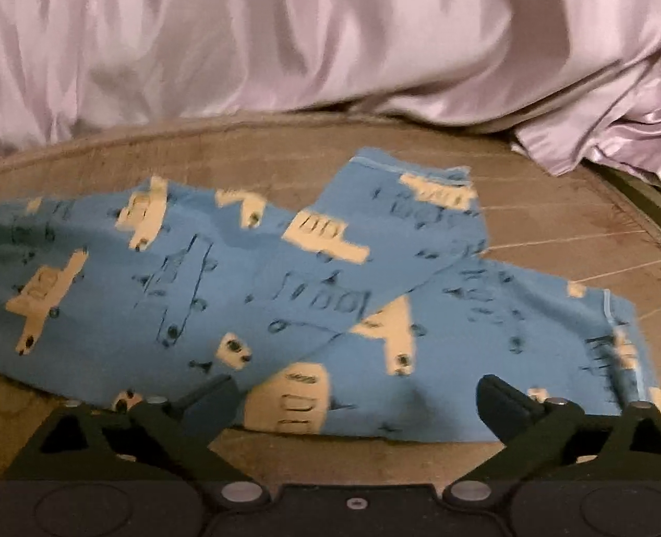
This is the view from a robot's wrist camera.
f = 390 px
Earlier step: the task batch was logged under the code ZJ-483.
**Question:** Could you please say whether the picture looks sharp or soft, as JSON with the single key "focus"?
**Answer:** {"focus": "soft"}

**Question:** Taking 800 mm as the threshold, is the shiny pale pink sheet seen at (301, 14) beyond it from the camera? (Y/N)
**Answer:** N

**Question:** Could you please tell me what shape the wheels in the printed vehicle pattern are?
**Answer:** The printed wheels are round.

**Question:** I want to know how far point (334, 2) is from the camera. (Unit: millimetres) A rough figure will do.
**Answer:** Estimated at 426 mm.

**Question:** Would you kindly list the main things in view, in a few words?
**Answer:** Blue printed garment, shiny pink fabric, brown surface, black gripper

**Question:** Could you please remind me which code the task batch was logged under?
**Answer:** The task batch was logged under the code ZJ-483.

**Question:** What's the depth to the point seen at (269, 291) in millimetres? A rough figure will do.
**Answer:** Estimated at 252 mm.

